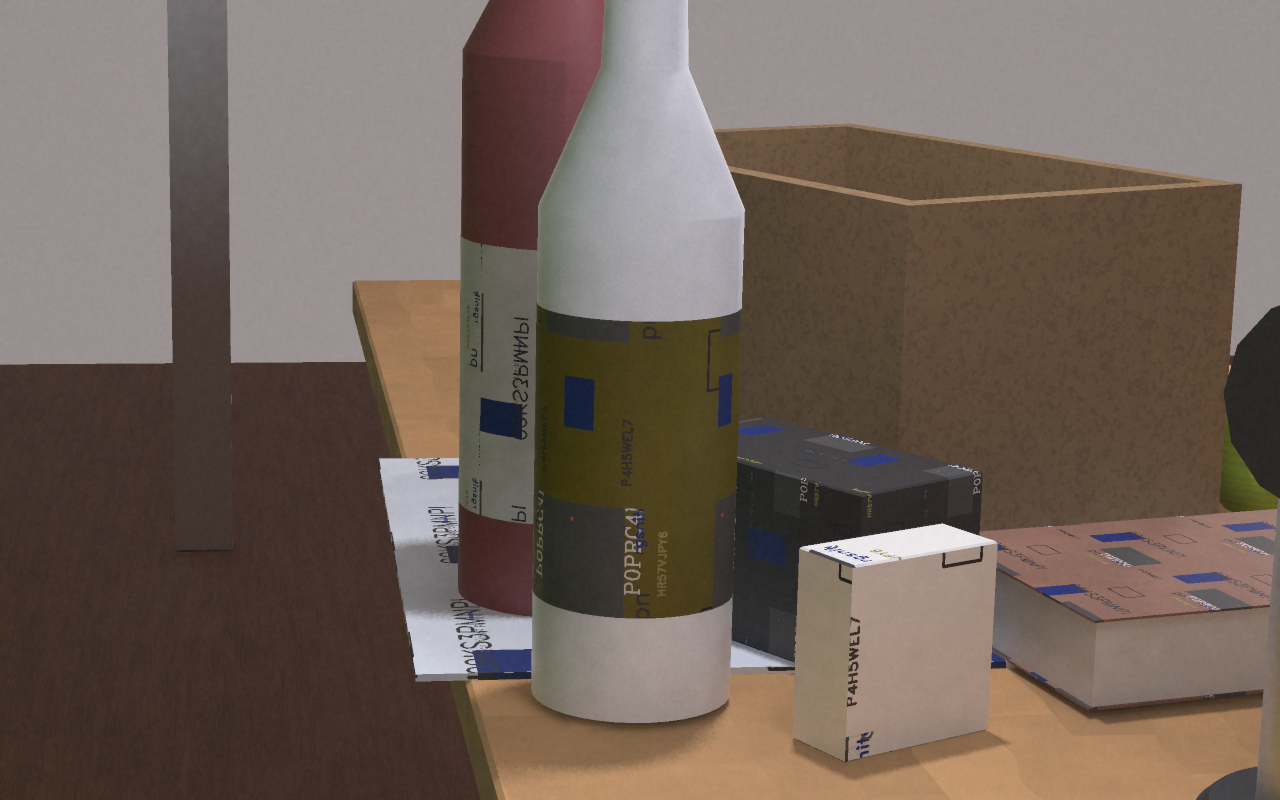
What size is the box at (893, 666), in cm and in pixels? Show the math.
Physical size ≈ 8.0 cm
Edge pixels: (890, 751), (898, 531)
Apparent size = √((898 − 890)² + (751 − 531)²) = 220 px
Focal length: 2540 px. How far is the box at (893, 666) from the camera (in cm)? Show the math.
Depth = focal length × physical size ÷ apparent size = 2540 × 8.0 ÷ 220 = 92.4 cm
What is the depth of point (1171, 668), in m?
0.969
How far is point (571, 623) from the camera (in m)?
0.933
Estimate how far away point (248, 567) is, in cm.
399.7
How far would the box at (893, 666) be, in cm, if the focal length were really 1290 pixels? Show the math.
Depth = focal length × physical size ÷ apparent size = 1290 × 8.0 ÷ 220 = 46.9 cm
